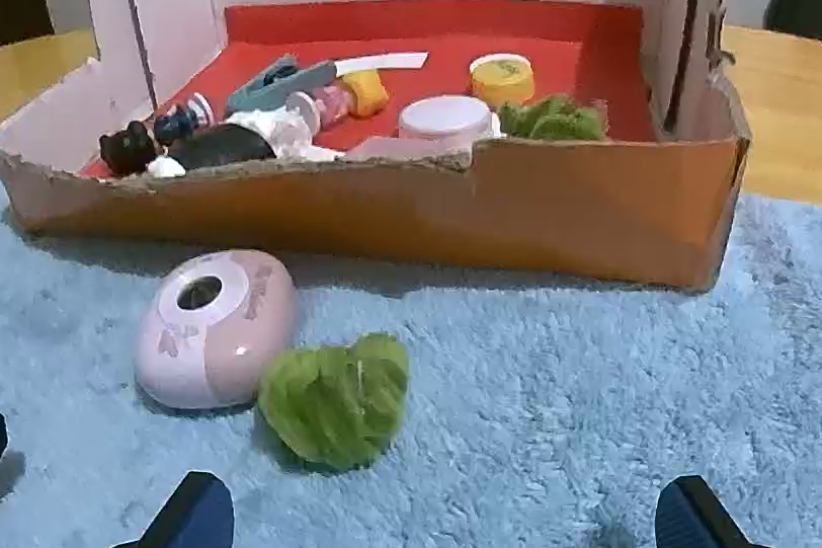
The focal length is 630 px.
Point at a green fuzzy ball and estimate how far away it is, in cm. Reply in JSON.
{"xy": [552, 116], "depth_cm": 19.6}
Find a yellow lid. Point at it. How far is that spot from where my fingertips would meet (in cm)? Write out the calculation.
Where the fingertips would meet: at (445, 486), depth ≈ 12.9 cm
Yellow lid: at (502, 76), depth ≈ 28.1 cm
Ahead = object depth − fingertip depth = 28.1 − 12.9 = 15.2 cm
Right of the fingertips ≈ 2.9 cm
Down from the fingertips ≈ -14.9 cm
Distance = √(ahead² + right² + down²) = √(15.2² + 2.9² + (-14.9)²) = 21.5 cm
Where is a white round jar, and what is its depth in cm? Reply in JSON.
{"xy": [445, 116], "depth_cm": 24.8}
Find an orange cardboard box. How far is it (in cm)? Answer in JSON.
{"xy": [445, 216], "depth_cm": 17.4}
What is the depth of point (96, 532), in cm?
13.5
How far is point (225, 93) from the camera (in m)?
0.314
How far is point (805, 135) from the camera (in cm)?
27.9
